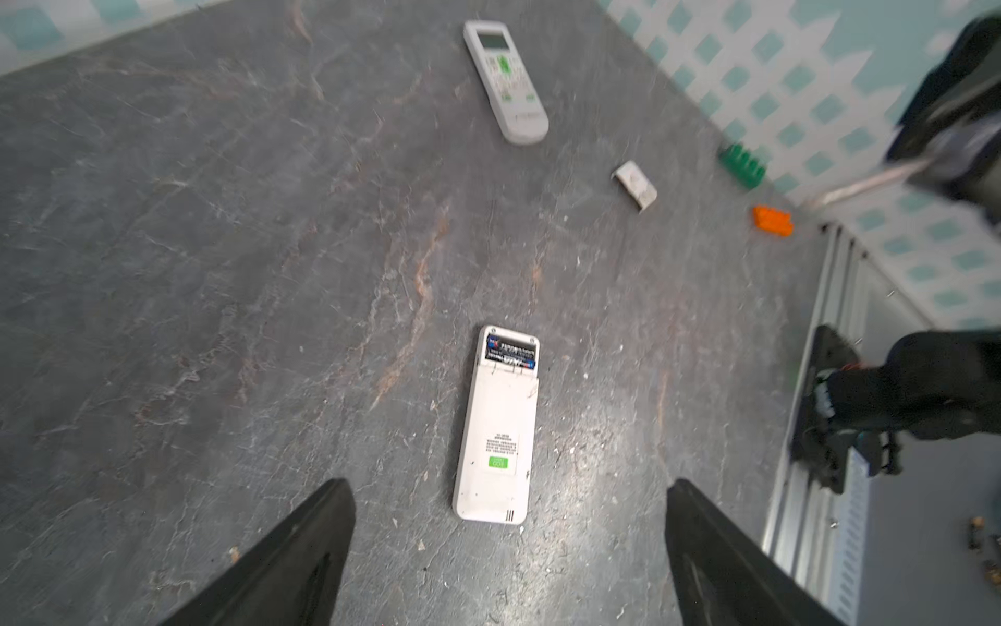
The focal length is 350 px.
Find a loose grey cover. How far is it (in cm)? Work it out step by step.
Pixel: (634, 184)
Opposite edges: (621, 165), (651, 203)
Size in the image = √((651 − 621)² + (203 − 165)²) = 48 px
Actual size ≈ 5.7 cm
Distance = focal length × actual size / size in the image = 350 × 5.7 / 48 = 41.6 cm
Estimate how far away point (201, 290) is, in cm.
24.7
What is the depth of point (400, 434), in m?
0.27
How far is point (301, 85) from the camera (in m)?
0.32
